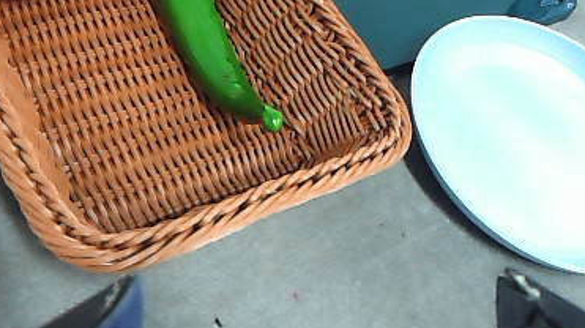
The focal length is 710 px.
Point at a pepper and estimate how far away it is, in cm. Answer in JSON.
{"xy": [186, 3], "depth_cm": 39.5}
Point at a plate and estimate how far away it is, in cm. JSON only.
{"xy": [540, 141], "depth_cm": 49.0}
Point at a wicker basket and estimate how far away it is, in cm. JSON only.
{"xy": [126, 172], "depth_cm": 36.0}
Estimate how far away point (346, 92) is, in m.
0.390
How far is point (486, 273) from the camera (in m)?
0.415
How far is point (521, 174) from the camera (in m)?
0.466
